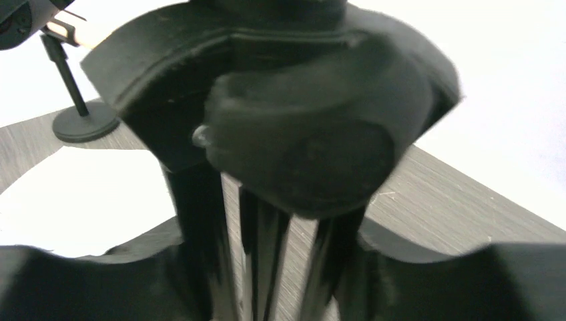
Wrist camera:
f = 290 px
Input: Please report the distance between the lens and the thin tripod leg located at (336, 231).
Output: Maybe 8.3 centimetres.
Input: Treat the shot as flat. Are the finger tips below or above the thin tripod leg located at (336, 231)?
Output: The finger tips appear above the thin tripod leg located at (336, 231) in the shot.
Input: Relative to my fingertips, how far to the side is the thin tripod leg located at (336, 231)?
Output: Should be 1.9 centimetres to the right.
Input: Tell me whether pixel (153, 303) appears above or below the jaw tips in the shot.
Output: In the shot, pixel (153, 303) is below the jaw tips.
